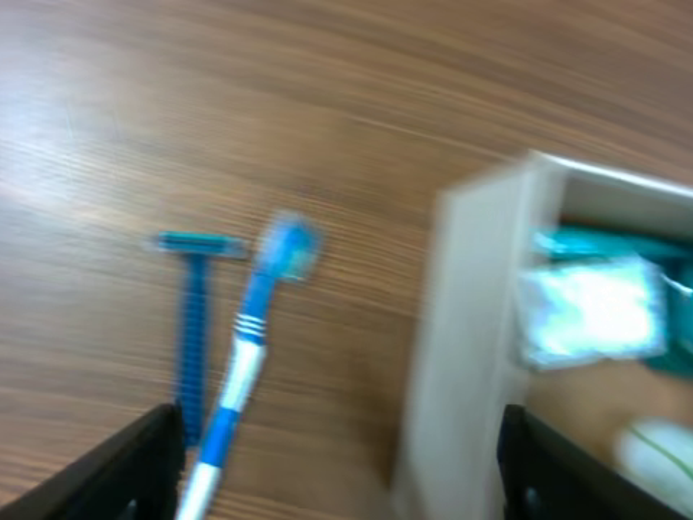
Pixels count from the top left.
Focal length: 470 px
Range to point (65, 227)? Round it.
I'd estimate 0.25 meters.
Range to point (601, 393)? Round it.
I'd estimate 0.30 meters.
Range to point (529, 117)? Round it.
I'd estimate 0.30 meters.
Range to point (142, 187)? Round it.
I'd estimate 0.25 meters.
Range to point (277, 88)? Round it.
I'd estimate 0.27 meters.
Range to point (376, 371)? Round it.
I'd estimate 0.28 meters.
